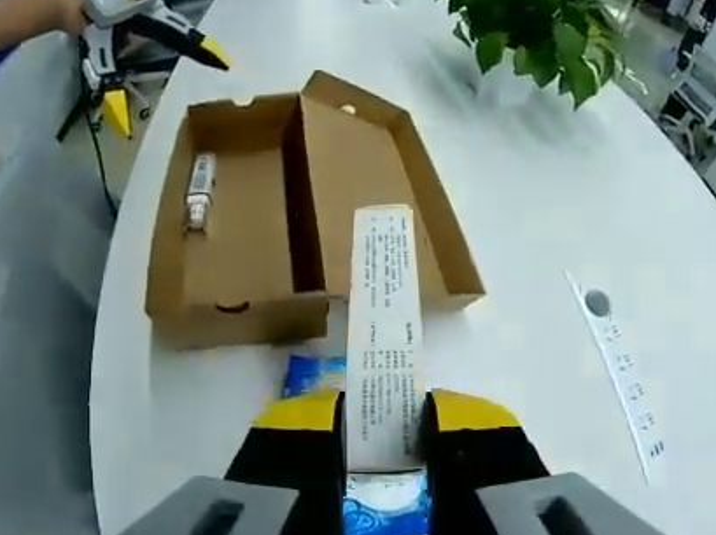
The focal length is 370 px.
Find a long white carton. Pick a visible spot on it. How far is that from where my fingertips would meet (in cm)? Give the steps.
Where the fingertips would meet: pixel (417, 381), depth ≈ 12.8 cm
Long white carton: pixel (387, 326), depth ≈ 13.0 cm
Ahead = object depth - fingertip depth = 13.0 - 12.8 = 0.2 cm
Right of the fingertips ≈ -1.1 cm
Down from the fingertips ≈ -2.1 cm
Straight-line distance = √(ahead² + right² + down²) = √(0.2² + (-1.1)² + (-2.1)²) = 2.4 cm
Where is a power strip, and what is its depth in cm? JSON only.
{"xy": [622, 369], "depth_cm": 35.4}
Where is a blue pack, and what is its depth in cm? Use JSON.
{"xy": [382, 518], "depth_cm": 22.0}
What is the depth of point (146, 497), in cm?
21.2
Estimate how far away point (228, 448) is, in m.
0.26
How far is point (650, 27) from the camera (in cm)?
383.0
